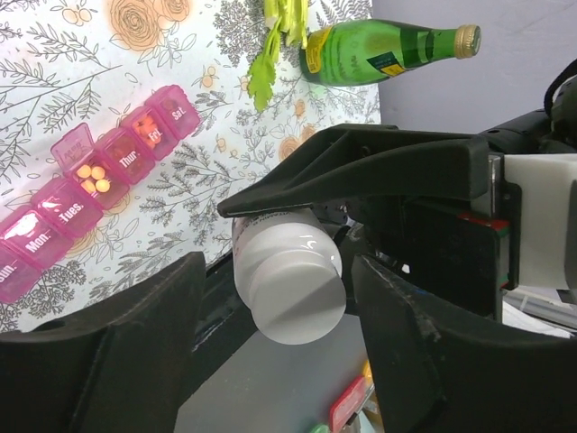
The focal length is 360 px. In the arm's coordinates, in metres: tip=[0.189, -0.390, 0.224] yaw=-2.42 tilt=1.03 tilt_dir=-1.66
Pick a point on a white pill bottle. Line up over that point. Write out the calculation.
White pill bottle: pixel (287, 259)
Spot straight below the gripper: (278, 262)
Gap right in the picture ≈ -0.006 m (as if seen from straight overhead; perspective puts the point's pixel right of the landing spot)
Gap up in the picture ≈ 0.005 m
Picture right, in the arm's axes = (cos(yaw), sin(yaw)) = (cos(-2.42), sin(-2.42)) = (-0.751, -0.661)
Picture up, in the arm's axes = (-sin(yaw), cos(yaw)) = (0.661, -0.751)
Move = gap right * picture right + gap up * picture up = -0.006 * (-0.751, -0.661) + 0.005 * (0.661, -0.751) = (0.008, 0.000) m
Target = tip + move = (0.189, -0.390) + (0.008, 0.000) = (0.197, -0.390) m
Distance to move = sqrt(0.008^2 + 0.000^2) = 0.008 m
Lined up already (within 0.02 m)? 0.008 < 0.02, so yes
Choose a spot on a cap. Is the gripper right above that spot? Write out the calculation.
Cap: pixel (297, 297)
Spot straight below the gripper: (278, 262)
Gap right in the picture ≈ -0.005 m (as if seen from straight overhead; perspective puts the point's pixel right of the landing spot)
Gap up in the picture ≈ -0.009 m
Picture right, in the arm's axes = (cos(yaw), sin(yaw)) = (cos(-2.42), sin(-2.42)) = (-0.751, -0.661)
Picture up, in the arm's axes = (-sin(yaw), cos(yaw)) = (0.661, -0.751)
Move = gap right * picture right + gap up * picture up = -0.005 * (-0.751, -0.661) + (-0.009) * (0.661, -0.751) = (-0.002, 0.010) m
Target = tip + move = (0.189, -0.390) + (-0.002, 0.010) = (0.187, -0.380) m
Distance to move = sqrt((-0.002)^2 + 0.010^2) = 0.010 m
Lined up (within 0.02 m)? 0.010 < 0.02, so yes
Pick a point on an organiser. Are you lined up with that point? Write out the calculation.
Organiser: pixel (67, 207)
Spot straight below the gripper: (278, 262)
Gap right in the picture ≈ -0.019 m
Gap up in the picture ≈ 0.002 m
Picture right, in the arm's axes = (cos(yaw), sin(yaw)) = (cos(-2.42), sin(-2.42)) = (-0.751, -0.661)
Picture up, in the arm's axes = (-sin(yaw), cos(yaw)) = (0.661, -0.751)
Move = gap right * picture right + gap up * picture up = -0.019 * (-0.751, -0.661) + 0.002 * (0.661, -0.751) = (0.016, 0.011) m
Target = tip + move = (0.189, -0.390) + (0.016, 0.011) = (0.205, -0.379) m
Distance to move = sqrt(0.016^2 + 0.011^2) = 0.019 m
Lined up (within 0.02 m)? 0.019 < 0.02, so yes
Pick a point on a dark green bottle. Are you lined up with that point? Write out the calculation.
Dark green bottle: pixel (365, 51)
Spot straight below the gripper: (278, 262)
Gap right in the picture ≈ 0.250 m
Gap up in the picture ≈ 0.134 m
Picture right, in the arm's axes = (cos(yaw), sin(yaw)) = (cos(-2.42), sin(-2.42)) = (-0.751, -0.661)
Picture up, in the arm's axes = (-sin(yaw), cos(yaw)) = (0.661, -0.751)
Move = gap right * picture right + gap up * picture up = 0.250 * (-0.751, -0.661) + 0.134 * (0.661, -0.751) = (-0.099, -0.266) m
Target = tip + move = (0.189, -0.390) + (-0.099, -0.266) = (0.090, -0.656) m
Distance to move = sqrt((-0.099)^2 + (-0.266)^2) = 0.284 m
Lined up (within 0.02 m)? 0.284 >= 0.02, so no
